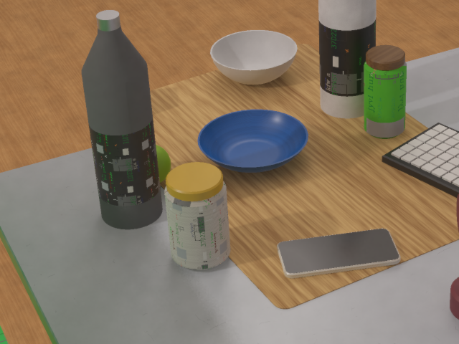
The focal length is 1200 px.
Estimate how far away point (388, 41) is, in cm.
343.3
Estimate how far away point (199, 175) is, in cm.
156.1
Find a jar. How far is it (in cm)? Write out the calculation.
Position in the image: (197, 216)
Endpoints: (192, 162), (203, 269)
Size in the image = sqrt((203 - 192)**2 + (269 - 162)**2) = 108 px
Real size ~ 14.2 cm
Depth = focal length * real size / size in the image = 1200 * 14.2 / 108 = 157.8 cm
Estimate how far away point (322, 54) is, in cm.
187.2
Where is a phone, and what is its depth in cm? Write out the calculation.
Position in the image: (338, 253)
Endpoints: (280, 260), (395, 245)
Size in the image = sqrt((395 - 280)**2 + (260 - 245)**2) = 116 px
Real size ~ 15.5 cm
Depth = focal length * real size / size in the image = 1200 * 15.5 / 116 = 160.3 cm
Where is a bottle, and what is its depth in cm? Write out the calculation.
Position in the image: (121, 127)
Endpoints: (88, 124), (152, 115)
Size in the image = sqrt((152 - 88)**2 + (124 - 115)**2) = 65 px
Real size ~ 8.7 cm
Depth = focal length * real size / size in the image = 1200 * 8.7 / 65 = 160.6 cm
